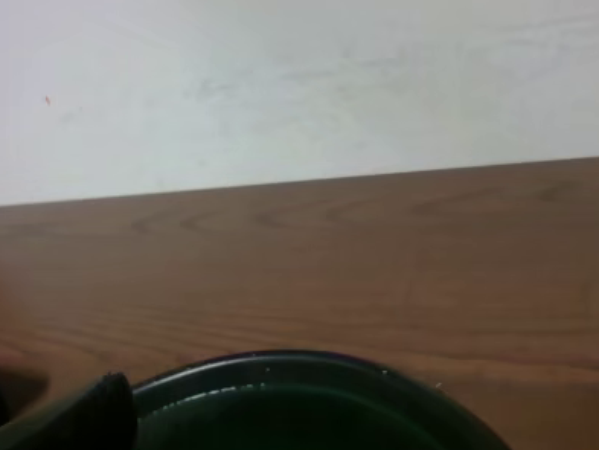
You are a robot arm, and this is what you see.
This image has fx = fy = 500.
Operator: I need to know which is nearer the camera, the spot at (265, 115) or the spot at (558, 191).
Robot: The spot at (558, 191)
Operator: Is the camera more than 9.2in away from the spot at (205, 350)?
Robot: Yes
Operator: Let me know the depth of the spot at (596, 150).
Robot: 20.3in
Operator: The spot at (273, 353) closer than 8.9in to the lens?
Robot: No
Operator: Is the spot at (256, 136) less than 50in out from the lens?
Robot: Yes
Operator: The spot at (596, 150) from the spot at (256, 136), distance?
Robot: 16.6in
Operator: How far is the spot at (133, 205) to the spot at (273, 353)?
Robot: 19.2in
